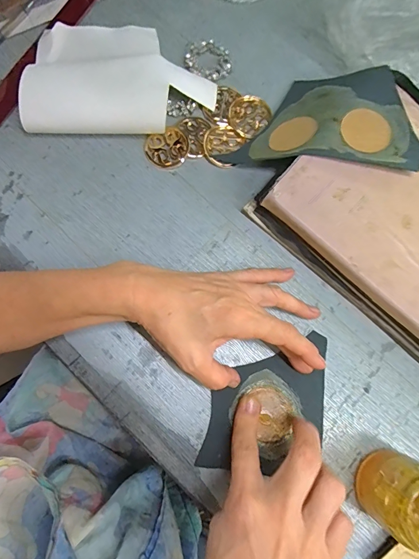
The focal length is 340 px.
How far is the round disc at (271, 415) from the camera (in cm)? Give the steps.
Edge pixels: (240, 388), (289, 447)
Physical size ≈ 7.0 cm
Size in pixels = √((289 − 240)² + (447 − 388)²) = 77 px
Depth = focal length × physical size ÷ size in pixels = 340 × 7.0 ÷ 77 = 30.9 cm
